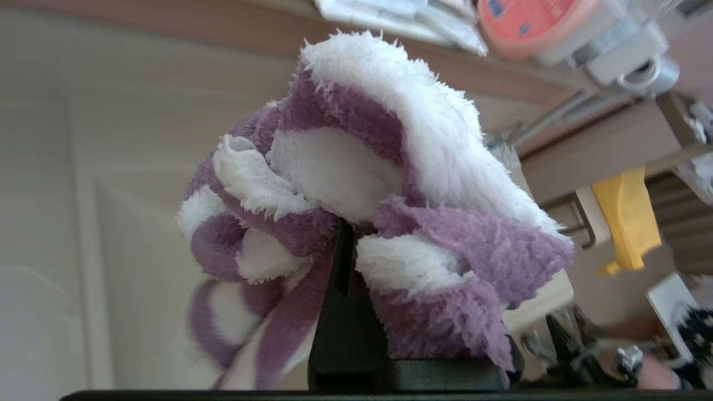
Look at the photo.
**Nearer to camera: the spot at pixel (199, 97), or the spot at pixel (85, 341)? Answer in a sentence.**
Between the spot at pixel (199, 97) and the spot at pixel (85, 341), the one more in the foreground is the spot at pixel (85, 341).

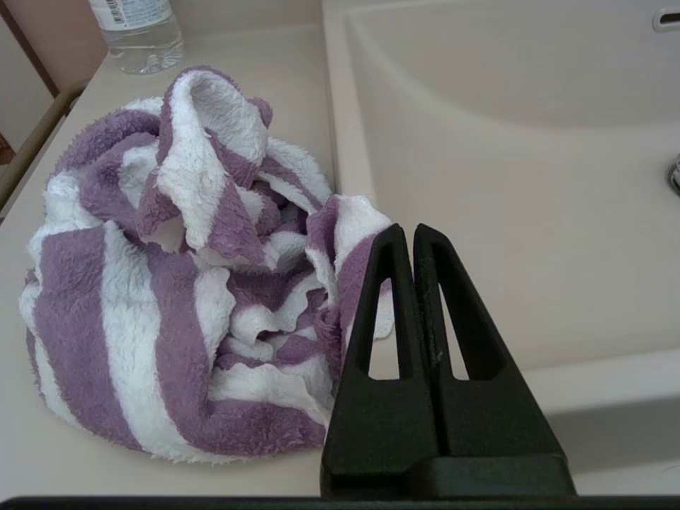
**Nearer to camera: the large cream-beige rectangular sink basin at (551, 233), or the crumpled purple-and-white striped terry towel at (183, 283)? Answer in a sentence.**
Between the large cream-beige rectangular sink basin at (551, 233) and the crumpled purple-and-white striped terry towel at (183, 283), the one more in the foreground is the crumpled purple-and-white striped terry towel.

